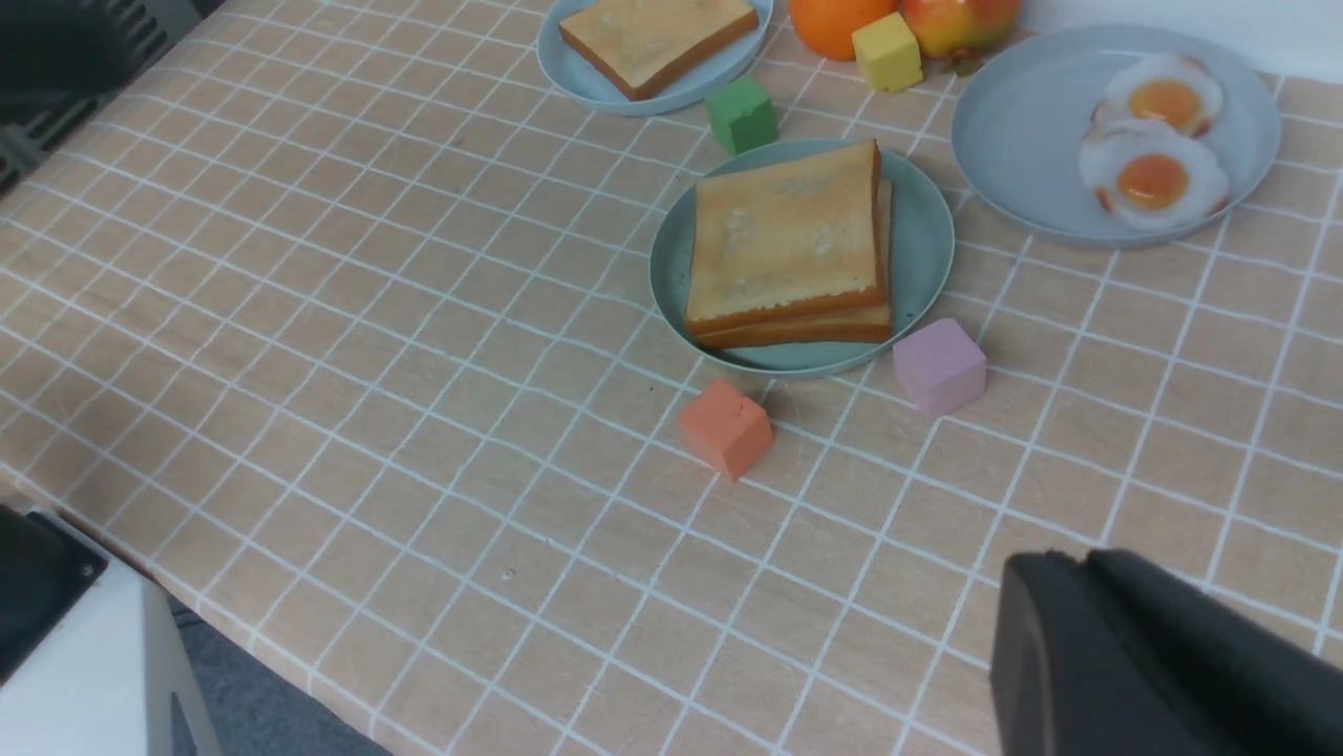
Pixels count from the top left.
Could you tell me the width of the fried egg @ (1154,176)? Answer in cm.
About 8.9 centimeters across.
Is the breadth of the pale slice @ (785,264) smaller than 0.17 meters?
yes
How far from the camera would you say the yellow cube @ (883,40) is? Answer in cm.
Estimated at 64.6 centimeters.
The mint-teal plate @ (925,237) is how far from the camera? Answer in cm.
About 58.3 centimeters.
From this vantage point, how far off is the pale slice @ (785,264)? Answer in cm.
I'd say 54.8 centimeters.
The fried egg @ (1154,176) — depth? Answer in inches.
About 22.3 inches from the camera.
